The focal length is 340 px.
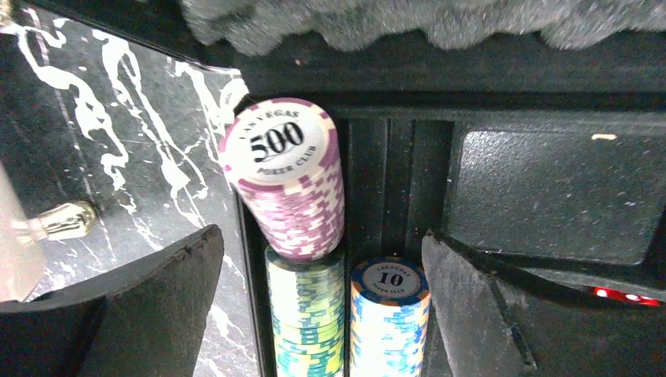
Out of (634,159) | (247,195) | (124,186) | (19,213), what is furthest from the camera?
(124,186)

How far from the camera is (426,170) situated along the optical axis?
0.160m

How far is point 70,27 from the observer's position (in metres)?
0.181

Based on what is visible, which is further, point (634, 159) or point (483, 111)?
point (634, 159)

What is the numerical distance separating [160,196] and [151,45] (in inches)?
5.28

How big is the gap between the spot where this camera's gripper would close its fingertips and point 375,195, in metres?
0.035

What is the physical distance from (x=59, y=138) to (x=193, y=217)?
3.84 inches

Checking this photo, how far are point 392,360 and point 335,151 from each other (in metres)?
0.112

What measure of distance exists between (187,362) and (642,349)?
115 millimetres

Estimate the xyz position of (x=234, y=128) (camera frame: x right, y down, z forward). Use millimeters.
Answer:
(-32, -22, 117)

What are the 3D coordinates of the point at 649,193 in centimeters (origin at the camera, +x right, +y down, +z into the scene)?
(14.4, 0.1, 15.0)

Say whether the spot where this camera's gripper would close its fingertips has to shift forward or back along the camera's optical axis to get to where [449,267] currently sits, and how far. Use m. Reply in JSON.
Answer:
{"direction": "back", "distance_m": 0.035}

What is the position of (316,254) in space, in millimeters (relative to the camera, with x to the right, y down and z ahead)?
(-5, 28, 154)

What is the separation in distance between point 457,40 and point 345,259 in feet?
0.356

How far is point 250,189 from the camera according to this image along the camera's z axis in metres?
0.107

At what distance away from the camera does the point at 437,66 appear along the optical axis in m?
0.117

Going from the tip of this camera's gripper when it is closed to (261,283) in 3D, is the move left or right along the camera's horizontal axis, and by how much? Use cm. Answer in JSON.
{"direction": "left", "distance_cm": 3.2}

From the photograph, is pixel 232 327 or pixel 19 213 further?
pixel 232 327

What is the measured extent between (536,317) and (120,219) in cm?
23.9

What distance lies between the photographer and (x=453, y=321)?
11.2cm

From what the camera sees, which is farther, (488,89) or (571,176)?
(571,176)

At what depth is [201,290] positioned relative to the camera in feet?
0.400

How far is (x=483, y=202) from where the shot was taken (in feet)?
0.546

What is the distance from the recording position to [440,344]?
0.204 metres

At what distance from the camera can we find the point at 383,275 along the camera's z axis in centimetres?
17.0

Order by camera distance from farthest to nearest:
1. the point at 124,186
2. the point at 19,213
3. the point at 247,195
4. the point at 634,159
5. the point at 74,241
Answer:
the point at 74,241 → the point at 124,186 → the point at 19,213 → the point at 634,159 → the point at 247,195

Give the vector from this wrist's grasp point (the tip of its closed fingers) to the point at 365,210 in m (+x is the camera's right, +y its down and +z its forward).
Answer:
(0.022, -0.008, 0.020)
